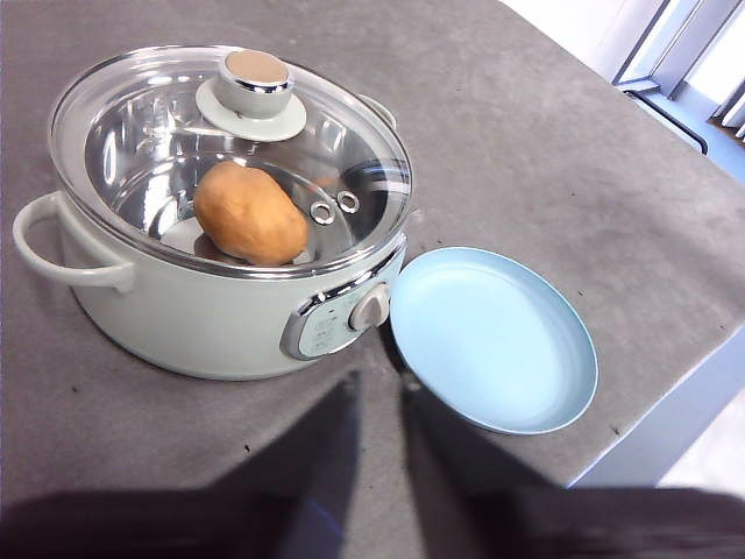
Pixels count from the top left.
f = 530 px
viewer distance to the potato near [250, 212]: 369 mm
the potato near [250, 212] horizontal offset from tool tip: 91 mm to the left
